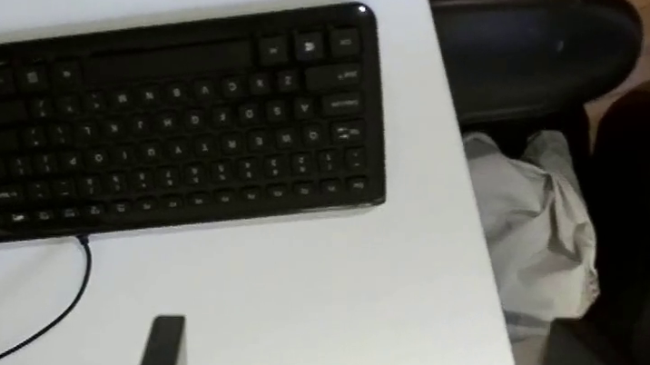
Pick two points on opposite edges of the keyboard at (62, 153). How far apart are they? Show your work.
Real size ~ 13.7 cm
Endpoints: (51, 38), (71, 234)
Size in the image = sqrt((71 - 51)**2 + (234 - 38)**2) = 197 px
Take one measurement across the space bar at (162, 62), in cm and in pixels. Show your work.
Real size ~ 11.4 cm
Endpoints: (84, 70), (251, 53)
Size in the image = sqrt((251 - 84)**2 + (70 - 53)**2) = 168 px
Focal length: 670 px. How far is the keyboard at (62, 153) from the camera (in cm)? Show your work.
Depth = focal length * real size / size in the image = 670 * 13.7 / 197 = 46.6 cm
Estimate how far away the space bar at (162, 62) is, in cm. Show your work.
Depth = focal length * real size / size in the image = 670 * 11.4 / 168 = 45.5 cm
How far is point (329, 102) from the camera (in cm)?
45.3
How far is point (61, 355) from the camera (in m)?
0.558
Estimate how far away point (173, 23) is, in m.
0.454
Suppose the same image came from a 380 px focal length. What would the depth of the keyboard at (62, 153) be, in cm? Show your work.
Depth = focal length * real size / size in the image = 380 * 13.7 / 197 = 26.4 cm
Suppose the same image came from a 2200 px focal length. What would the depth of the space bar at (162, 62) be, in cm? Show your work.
Depth = focal length * real size / size in the image = 2200 * 11.4 / 168 = 149.3 cm
